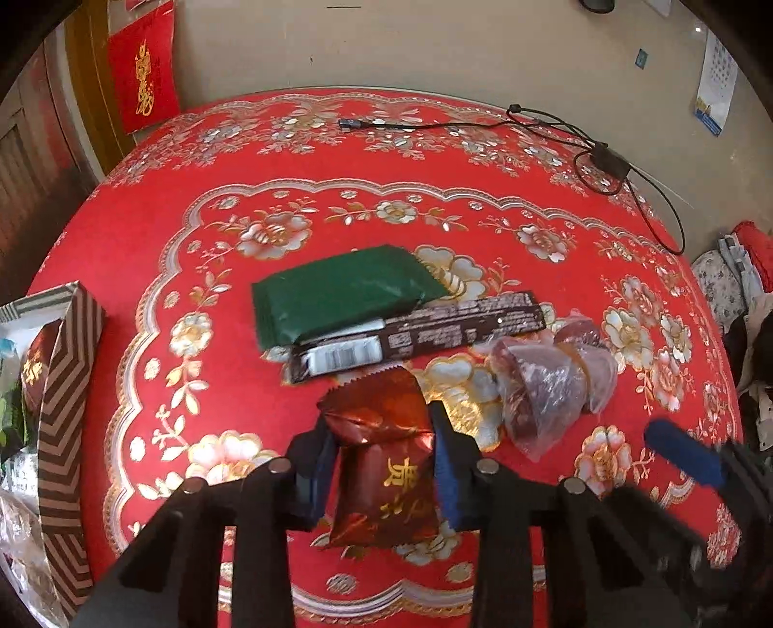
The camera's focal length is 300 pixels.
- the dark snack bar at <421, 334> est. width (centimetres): 2
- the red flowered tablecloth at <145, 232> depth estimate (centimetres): 17
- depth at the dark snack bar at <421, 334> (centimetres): 14
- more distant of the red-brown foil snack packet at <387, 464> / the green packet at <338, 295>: green packet
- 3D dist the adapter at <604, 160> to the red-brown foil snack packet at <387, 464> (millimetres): 515
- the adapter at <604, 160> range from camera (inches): 12
